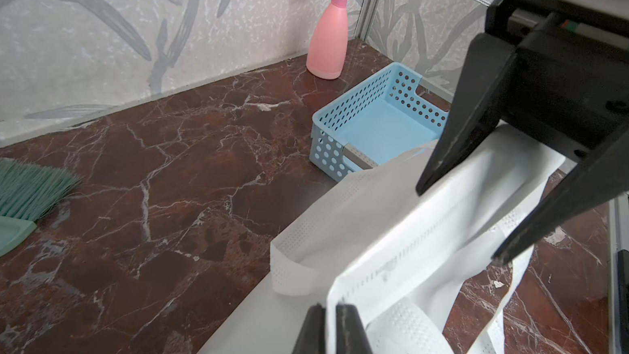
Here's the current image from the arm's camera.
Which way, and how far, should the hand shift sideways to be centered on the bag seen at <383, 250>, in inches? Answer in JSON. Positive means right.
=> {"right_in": 0.8}
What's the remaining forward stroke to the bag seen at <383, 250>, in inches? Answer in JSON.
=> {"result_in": 0.8}
